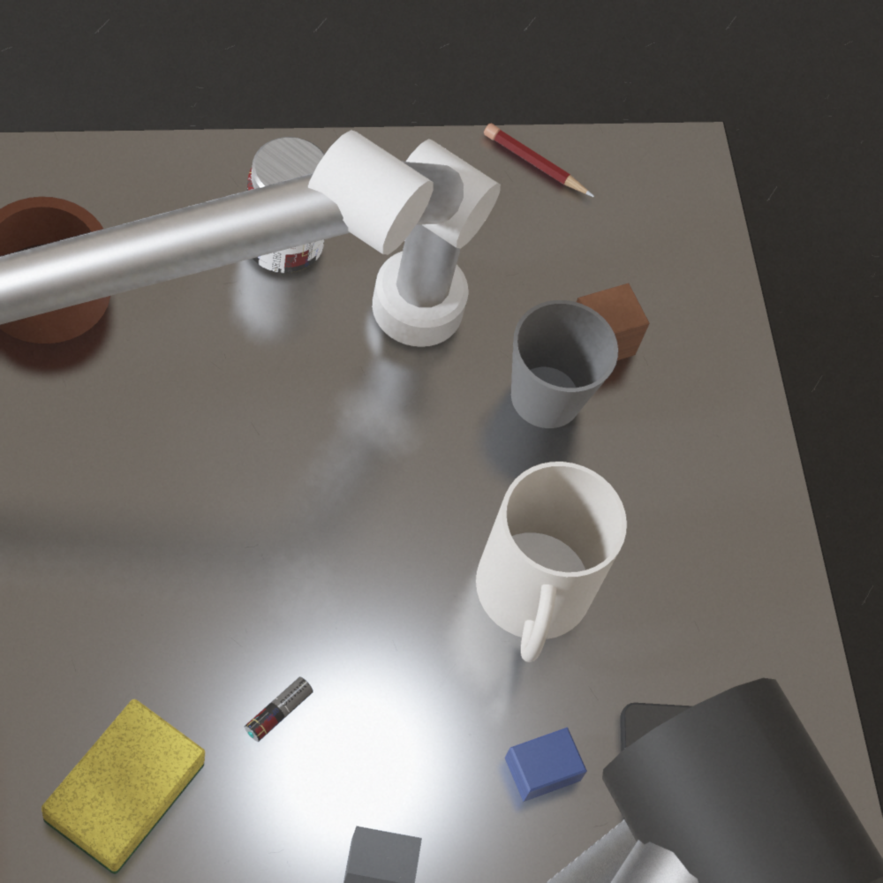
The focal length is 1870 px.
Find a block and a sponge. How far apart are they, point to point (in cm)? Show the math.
Block: at (545, 764), depth ≈ 122.1 cm
Sponge: at (124, 786), depth ≈ 117.3 cm
Gap in the image plane ≈ 26.6 cm
Depth gap = 122.1 - 117.3 = 4.8 cm
Total distance = √(gap in the image plane² + depth gap²) = √(26.6² + 4.8²) = 27.0 cm
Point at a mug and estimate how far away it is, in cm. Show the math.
Location: (557, 538)
Edges: (492, 530), (599, 587)
Size in pixels = √((599 - 492)² + (587 - 530)²) = 121 px
Actual size ≈ 7.9 cm
Depth = focal length × actual size / size in pixels = 1870 × 7.9 / 121 = 122.1 cm
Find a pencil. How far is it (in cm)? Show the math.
Location: (533, 158)
Edges: (486, 128), (593, 196)
Size in pixels = √((593 - 486)² + (196 - 128)²) = 127 px
Actual size ≈ 10.0 cm
Depth = focal length × actual size / size in pixels = 1870 × 10.0 / 127 = 147.2 cm
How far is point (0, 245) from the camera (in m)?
1.347
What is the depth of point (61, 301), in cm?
113.1
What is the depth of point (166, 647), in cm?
124.8
